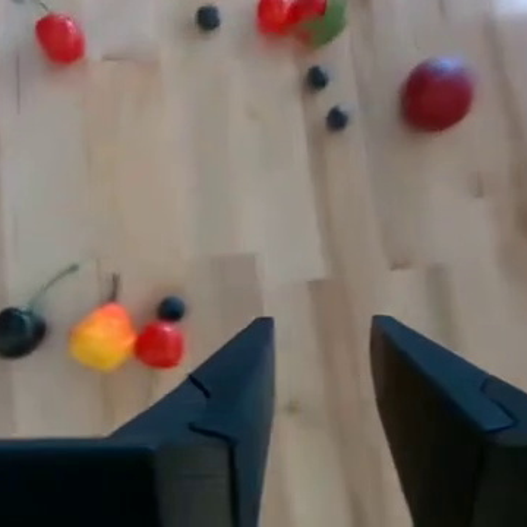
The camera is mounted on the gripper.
If this photo is mirrored horizontally, which side of the red berry at (158, 344) will the dark cherry at (18, 330) be on, left or right?
a) right b) left
a
As the camera sees it, on which side, right or left, is the orange fruit at (103, 340) free to be touched without a sideways swipe also catching the dark cherry at (18, 330)?
a) left b) right
b
If the arm jogs its gripper a bit to the right in the camera image, does that move it toward or away from the red berry at (158, 344)?
a) toward b) away from
b
